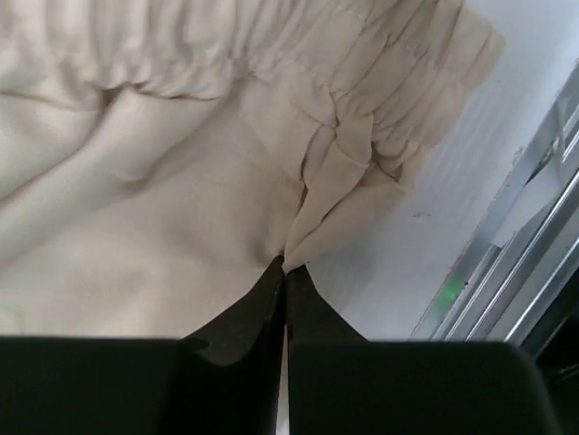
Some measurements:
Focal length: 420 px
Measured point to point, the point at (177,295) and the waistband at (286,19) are 10.1 centimeters apart.
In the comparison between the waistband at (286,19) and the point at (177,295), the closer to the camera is the waistband at (286,19).
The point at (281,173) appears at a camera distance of 14.0 centimeters.
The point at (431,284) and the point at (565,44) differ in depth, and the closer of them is the point at (565,44).
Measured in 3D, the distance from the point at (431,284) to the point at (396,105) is 8.2 centimeters.
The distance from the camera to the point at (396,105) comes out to 12.4 centimeters.
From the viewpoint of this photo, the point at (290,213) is 14.5 centimeters away.
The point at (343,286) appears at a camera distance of 16.9 centimeters.
